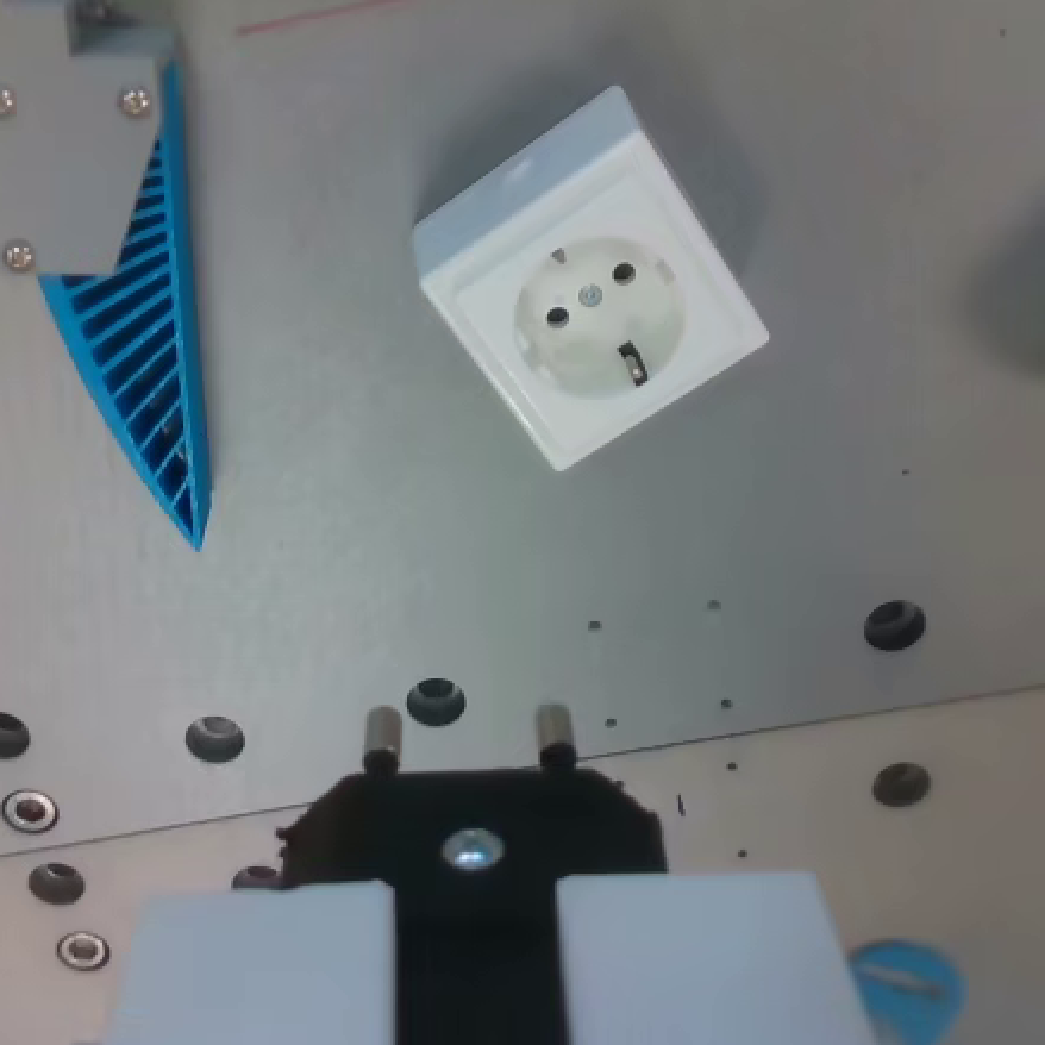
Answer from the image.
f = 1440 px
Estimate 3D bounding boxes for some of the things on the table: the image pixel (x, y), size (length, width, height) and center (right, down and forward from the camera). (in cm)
- white power socket: [579, 277]; [6.2, 5.9, 5.1]; [1.4, -6.1, 35.6] cm

